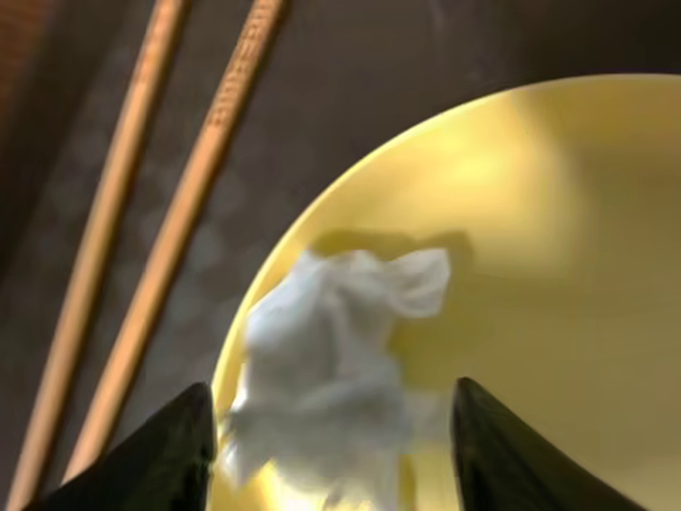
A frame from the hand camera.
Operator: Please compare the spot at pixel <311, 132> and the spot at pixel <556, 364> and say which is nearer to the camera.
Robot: The spot at pixel <556, 364>
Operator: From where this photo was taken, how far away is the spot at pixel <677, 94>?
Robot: 4.2 inches
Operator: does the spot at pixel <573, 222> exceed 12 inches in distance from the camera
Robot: No
